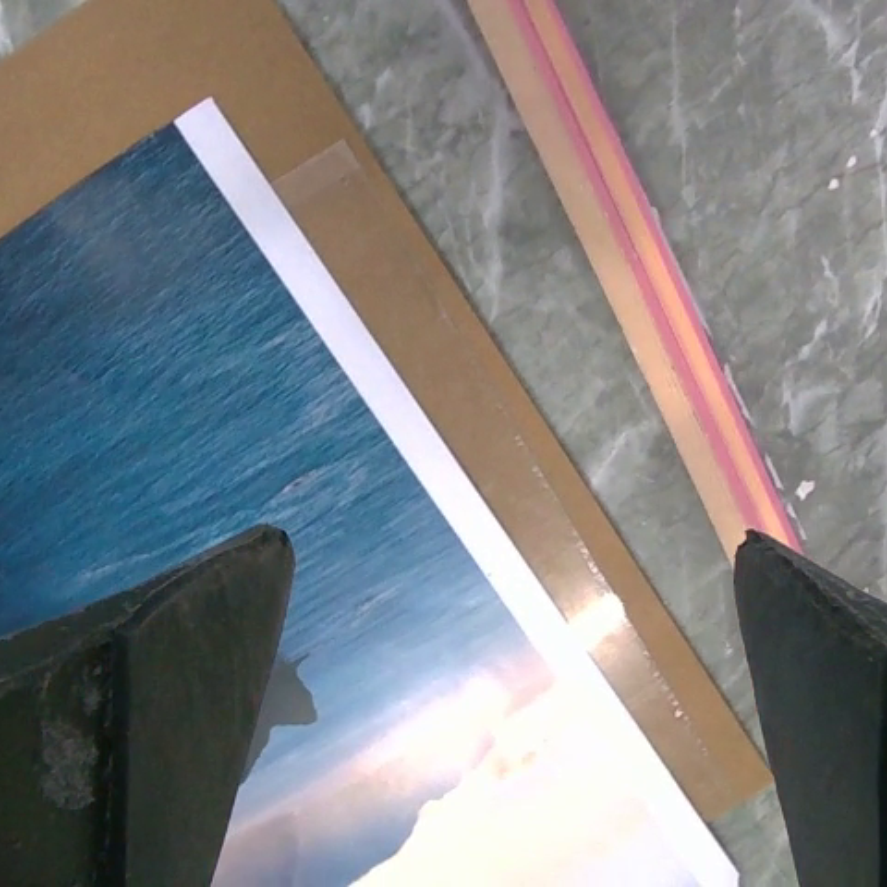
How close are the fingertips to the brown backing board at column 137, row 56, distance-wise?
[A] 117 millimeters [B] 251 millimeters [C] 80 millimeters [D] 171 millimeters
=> [B] 251 millimeters
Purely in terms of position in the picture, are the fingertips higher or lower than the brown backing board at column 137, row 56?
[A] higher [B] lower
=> [B] lower
